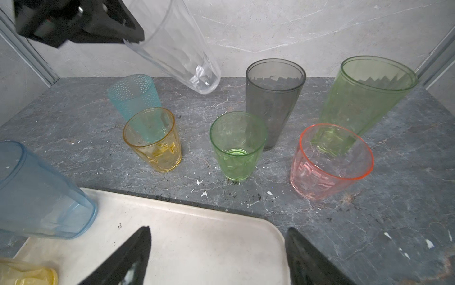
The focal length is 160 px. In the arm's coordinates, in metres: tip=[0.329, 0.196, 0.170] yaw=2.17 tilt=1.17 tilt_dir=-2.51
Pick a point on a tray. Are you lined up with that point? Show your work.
Tray: pixel (211, 246)
Going straight down, the gripper lands at: (225, 263)
Gap right in the image ≈ -0.020 m
Gap up in the image ≈ 0.019 m
Image right, in the arm's axes = (cos(yaw), sin(yaw)) = (cos(2.17), sin(2.17)) = (-0.564, 0.826)
Image up, in the arm's axes = (-sin(yaw), cos(yaw)) = (-0.826, -0.564)
Move = gap right × image right + gap up × image up = -0.020 × (-0.564, 0.826) + 0.019 × (-0.826, -0.564) = (-0.004, -0.027) m
Target = tip + move = (0.329, 0.196) + (-0.004, -0.027) = (0.325, 0.169) m
Length of the move = √((-0.004)² + (-0.027)²) = 0.027 m
Lined up (within 0.02 m)? 0.027 ≥ 0.02, so no
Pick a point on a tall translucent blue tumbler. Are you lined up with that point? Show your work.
Tall translucent blue tumbler: pixel (46, 208)
Going straight down, the gripper lands at: (225, 263)
Gap right in the image ≈ -0.209 m
Gap up in the image ≈ 0.046 m
Image right, in the arm's axes = (cos(yaw), sin(yaw)) = (cos(2.17), sin(2.17)) = (-0.564, 0.826)
Image up, in the arm's axes = (-sin(yaw), cos(yaw)) = (-0.826, -0.564)
Move = gap right × image right + gap up × image up = -0.209 × (-0.564, 0.826) + 0.046 × (-0.826, -0.564) = (0.080, -0.199) m
Target = tip + move = (0.329, 0.196) + (0.080, -0.199) = (0.409, -0.003) m
Length of the move = √(0.080² + (-0.199)²) = 0.214 m
Lined up (within 0.02 m)? 0.214 ≥ 0.02, so no
